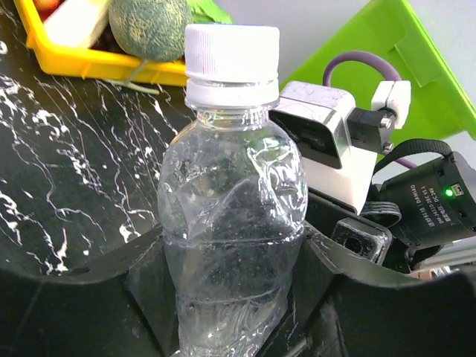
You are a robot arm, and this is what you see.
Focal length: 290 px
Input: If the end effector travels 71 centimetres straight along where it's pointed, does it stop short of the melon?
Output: No
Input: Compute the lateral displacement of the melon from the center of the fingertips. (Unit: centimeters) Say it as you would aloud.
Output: Twelve centimetres to the left
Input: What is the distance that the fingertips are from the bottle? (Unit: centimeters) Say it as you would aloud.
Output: Six centimetres
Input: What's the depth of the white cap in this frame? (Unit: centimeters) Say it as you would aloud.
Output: Eight centimetres
